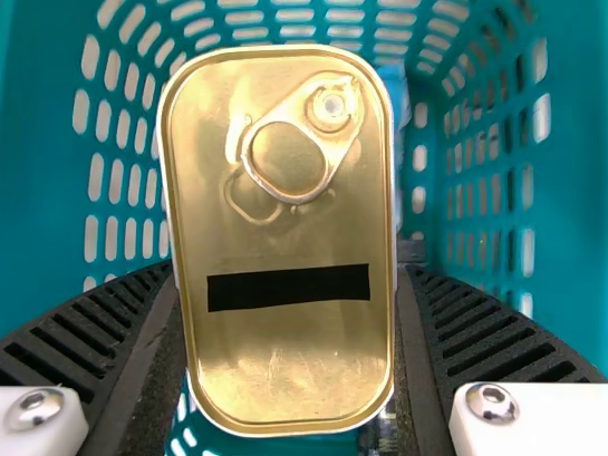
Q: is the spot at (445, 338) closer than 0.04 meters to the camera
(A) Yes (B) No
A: B
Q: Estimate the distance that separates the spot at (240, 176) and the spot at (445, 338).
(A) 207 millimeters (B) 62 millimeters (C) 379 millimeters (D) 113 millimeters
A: B
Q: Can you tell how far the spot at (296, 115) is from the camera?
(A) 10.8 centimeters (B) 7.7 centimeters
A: A
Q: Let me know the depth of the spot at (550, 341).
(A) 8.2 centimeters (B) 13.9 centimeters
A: A
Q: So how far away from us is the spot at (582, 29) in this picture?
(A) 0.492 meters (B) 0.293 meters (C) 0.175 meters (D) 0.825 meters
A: C
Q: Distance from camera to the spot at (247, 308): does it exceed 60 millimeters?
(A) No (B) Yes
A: B
